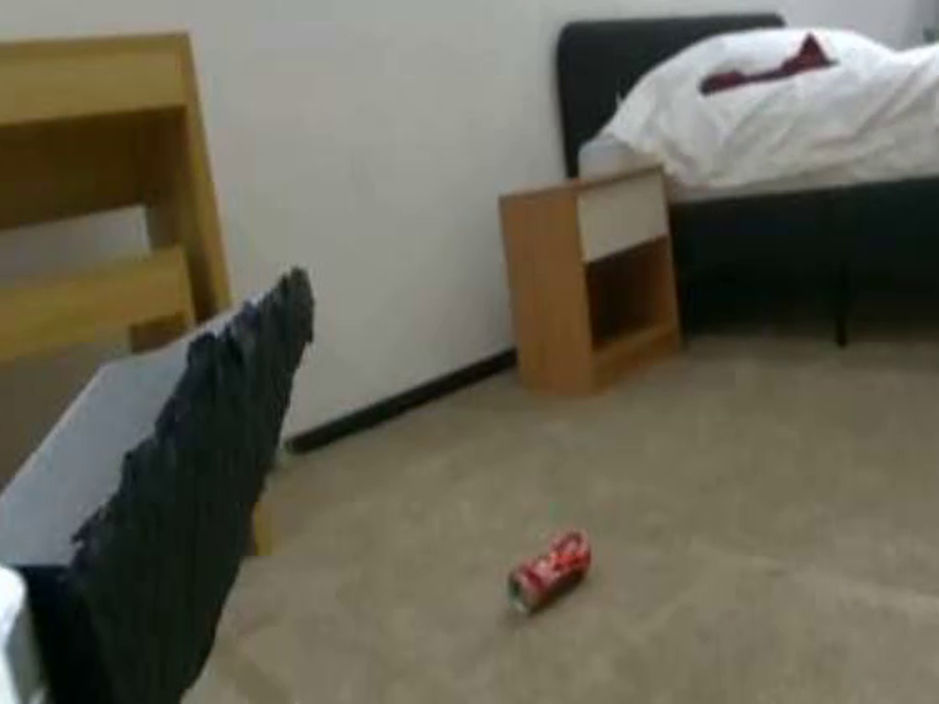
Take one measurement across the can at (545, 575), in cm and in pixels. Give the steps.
Physical span ≈ 14.9 cm
Endpoints: (512, 599), (590, 545)
Apparent span = √((590 - 512)² + (599 - 545)²) = 95 px
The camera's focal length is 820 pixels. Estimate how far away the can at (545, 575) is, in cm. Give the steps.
Distance from the camera = focal length × physical span / apparent span = 820 × 14.9 / 95 = 128.6 cm
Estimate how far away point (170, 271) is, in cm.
158.5
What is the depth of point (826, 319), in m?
2.56
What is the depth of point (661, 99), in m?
2.67
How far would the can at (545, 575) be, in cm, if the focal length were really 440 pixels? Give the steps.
Distance from the camera = focal length × physical span / apparent span = 440 × 14.9 / 95 = 69.0 cm
